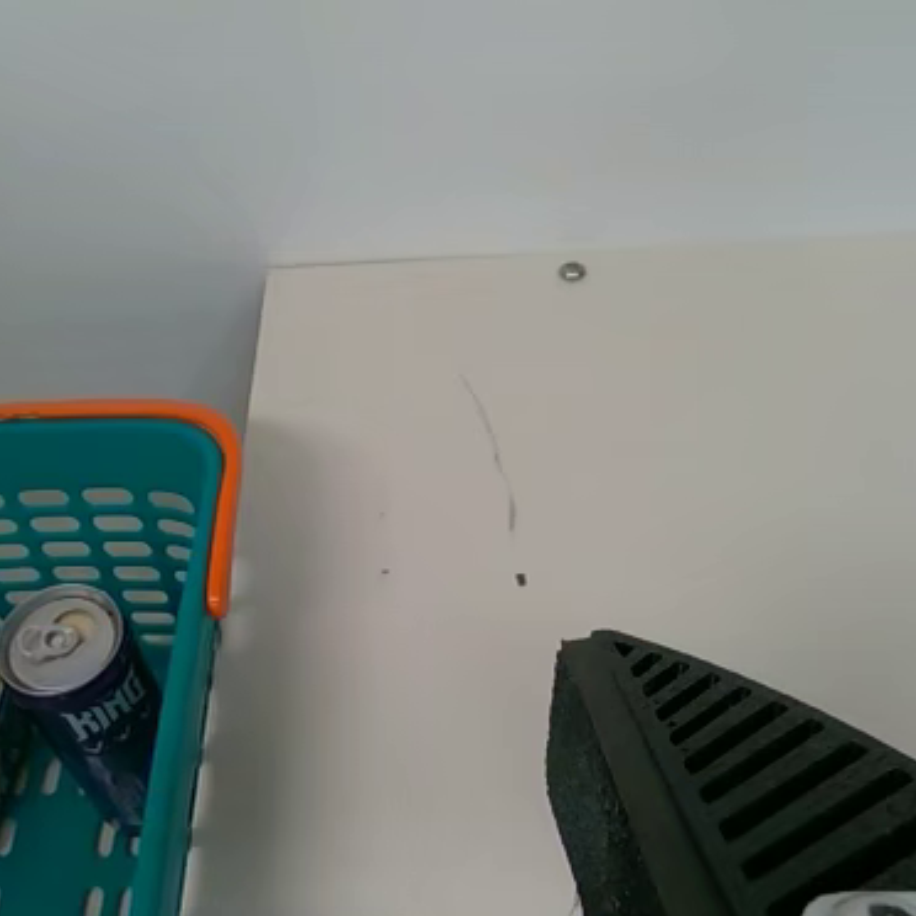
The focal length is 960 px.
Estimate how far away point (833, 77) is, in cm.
45.3
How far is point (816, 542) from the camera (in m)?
0.405
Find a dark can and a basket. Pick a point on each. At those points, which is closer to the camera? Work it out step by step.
Dark can: at (94, 703), depth ≈ 39.6 cm
Basket: at (193, 739), depth ≈ 34.1 cm
Comparison: 34.1 < 39.6
Answer: basket
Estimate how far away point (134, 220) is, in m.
0.535
